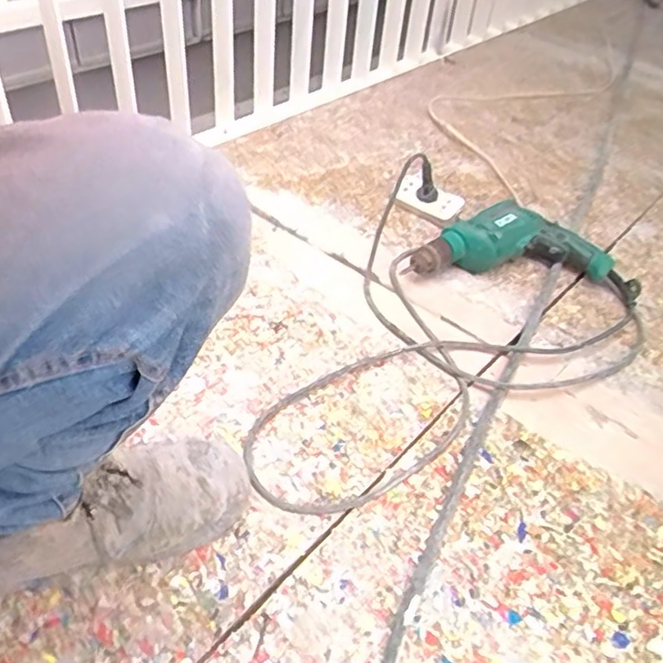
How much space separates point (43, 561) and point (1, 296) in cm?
31.7

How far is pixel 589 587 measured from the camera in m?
0.573

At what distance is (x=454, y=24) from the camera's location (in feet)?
5.010

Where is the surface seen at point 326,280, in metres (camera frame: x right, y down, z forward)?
(-0.006, -0.070, 0.858)

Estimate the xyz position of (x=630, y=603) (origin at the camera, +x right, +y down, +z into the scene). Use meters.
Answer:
(0.271, 0.247, 0.565)

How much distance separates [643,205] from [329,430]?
73.0 cm

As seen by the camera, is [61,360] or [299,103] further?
[299,103]

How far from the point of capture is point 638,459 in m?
0.673

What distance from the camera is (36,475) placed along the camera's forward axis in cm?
38.8

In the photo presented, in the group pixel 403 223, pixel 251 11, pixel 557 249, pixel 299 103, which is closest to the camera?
pixel 557 249

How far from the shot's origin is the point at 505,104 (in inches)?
51.62

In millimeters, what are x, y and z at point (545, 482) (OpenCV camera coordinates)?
(224, 158, 651)

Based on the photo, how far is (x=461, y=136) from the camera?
1.175 metres

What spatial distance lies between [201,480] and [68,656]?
171mm

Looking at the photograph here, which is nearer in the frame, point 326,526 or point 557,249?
point 326,526

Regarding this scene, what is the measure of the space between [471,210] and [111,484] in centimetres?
71.5

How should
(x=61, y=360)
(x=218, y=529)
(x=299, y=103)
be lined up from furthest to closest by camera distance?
1. (x=299, y=103)
2. (x=218, y=529)
3. (x=61, y=360)

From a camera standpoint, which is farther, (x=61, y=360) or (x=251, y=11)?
(x=251, y=11)

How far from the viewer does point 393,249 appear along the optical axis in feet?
3.045

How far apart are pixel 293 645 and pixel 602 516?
1.087ft

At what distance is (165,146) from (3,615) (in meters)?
0.456

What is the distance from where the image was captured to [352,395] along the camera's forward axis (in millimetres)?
719

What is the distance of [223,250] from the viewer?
289 millimetres
